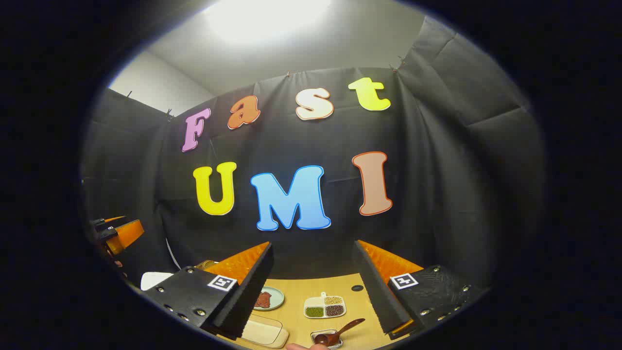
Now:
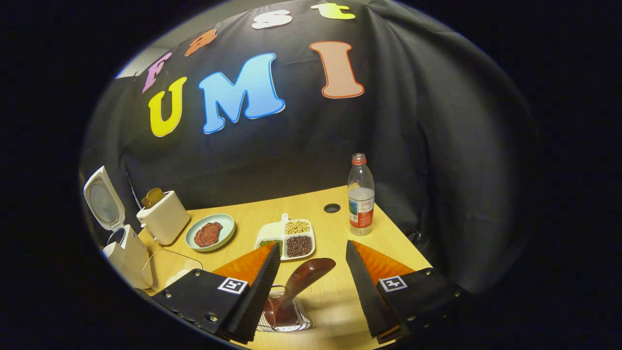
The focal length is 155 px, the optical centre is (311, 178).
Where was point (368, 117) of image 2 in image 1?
[392, 222]
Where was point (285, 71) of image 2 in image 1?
[331, 188]
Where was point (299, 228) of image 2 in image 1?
[334, 301]
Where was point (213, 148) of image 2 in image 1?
[265, 240]
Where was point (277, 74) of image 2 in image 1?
[325, 191]
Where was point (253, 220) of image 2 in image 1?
[297, 293]
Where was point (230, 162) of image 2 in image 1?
[282, 251]
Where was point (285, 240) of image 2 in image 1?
[325, 307]
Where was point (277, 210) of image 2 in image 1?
[316, 287]
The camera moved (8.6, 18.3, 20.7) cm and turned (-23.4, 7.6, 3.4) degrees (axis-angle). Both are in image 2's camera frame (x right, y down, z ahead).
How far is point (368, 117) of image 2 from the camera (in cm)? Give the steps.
In image 1: (392, 222)
Lens distortion: too large to triangulate
Estimated depth ≈ 49.2 cm
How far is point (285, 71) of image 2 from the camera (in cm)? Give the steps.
In image 1: (331, 188)
Lens distortion: too large to triangulate
Estimated depth ≈ 40.4 cm
